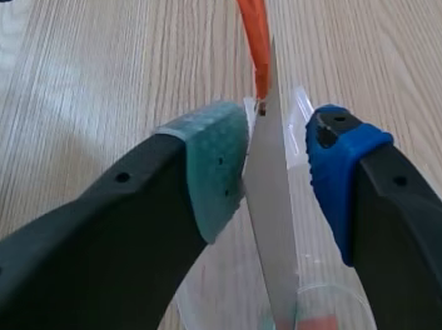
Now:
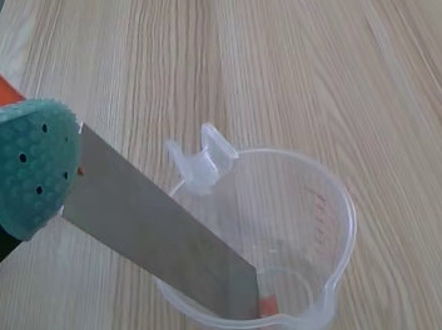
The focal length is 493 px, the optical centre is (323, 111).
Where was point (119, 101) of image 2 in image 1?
[145, 51]
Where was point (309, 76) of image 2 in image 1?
[374, 33]
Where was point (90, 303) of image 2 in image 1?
hidden
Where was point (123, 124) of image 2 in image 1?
[149, 80]
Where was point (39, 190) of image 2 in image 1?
on the gripper
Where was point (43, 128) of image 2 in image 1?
on the gripper
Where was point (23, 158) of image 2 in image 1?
on the gripper
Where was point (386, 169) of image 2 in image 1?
out of view
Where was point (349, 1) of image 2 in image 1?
out of view
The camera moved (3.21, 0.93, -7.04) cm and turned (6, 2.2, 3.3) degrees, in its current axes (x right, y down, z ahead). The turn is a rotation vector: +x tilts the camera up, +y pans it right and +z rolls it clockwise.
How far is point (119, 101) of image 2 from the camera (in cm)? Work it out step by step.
Match in image 1: (145, 51)
Lens distortion: small
With the camera's turn undone = (145, 51) rotated by (-6, -2.2, -3.3) degrees = (123, 113)
Disparity in y = 113 − 101 = 12 px
Pixels from centre = 113 − 111 = 2 px
Depth = (focal length × move down − pixels from centre × move ahead) ÷ disparity = (493 × 0.93 − 2 × (-7.04)) ÷ 12 = (458.49 − (-14.08)) ÷ 12 = 472.57 ÷ 12 = 39.4 cm
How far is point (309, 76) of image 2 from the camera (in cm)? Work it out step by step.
Match in image 1: (374, 33)
Lens distortion: small
With the camera's turn undone = (374, 33) rotated by (-6, -2.2, -3.3) degrees = (351, 83)
Disparity in x = 351 − 309 = 42 px
Pixels from centre = 351 − 323 = 28 px
Depth = (focal length × move right − pixels from centre × move ahead) ÷ disparity = (493 × 3.21 − 28 × (-7.04)) ÷ 42 = (1582.53 − (-197.12)) ÷ 42 = 1779.65 ÷ 42 = 42.4 cm
